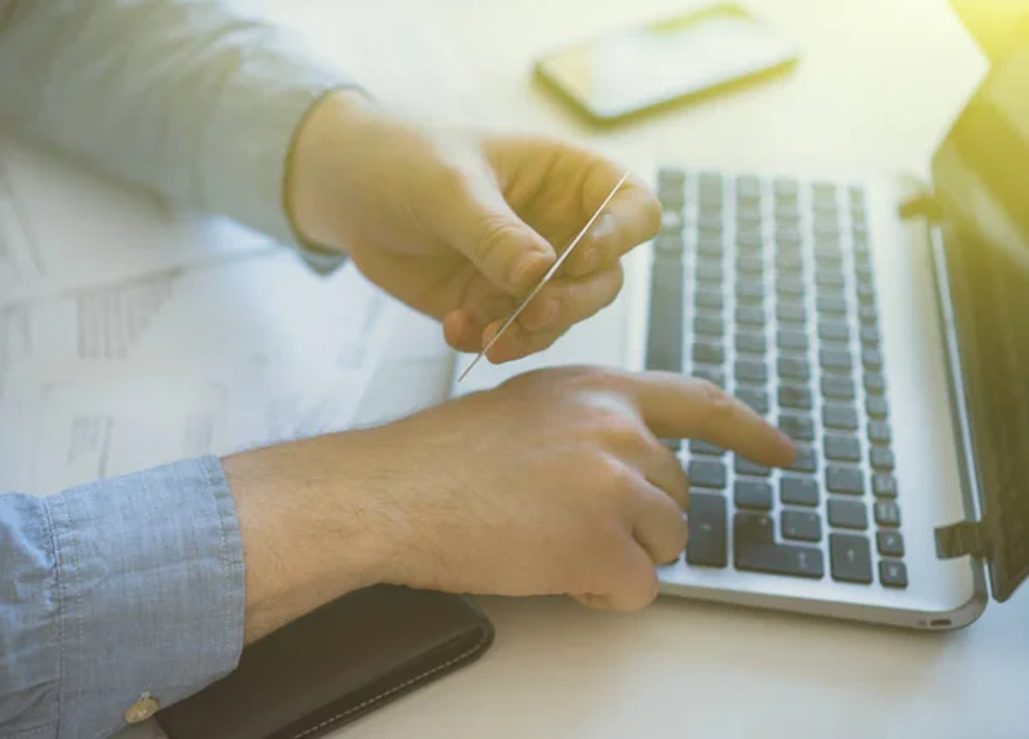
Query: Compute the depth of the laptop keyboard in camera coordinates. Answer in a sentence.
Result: Along the camera's viewing axis, the laptop keyboard is 905 millimeters out.
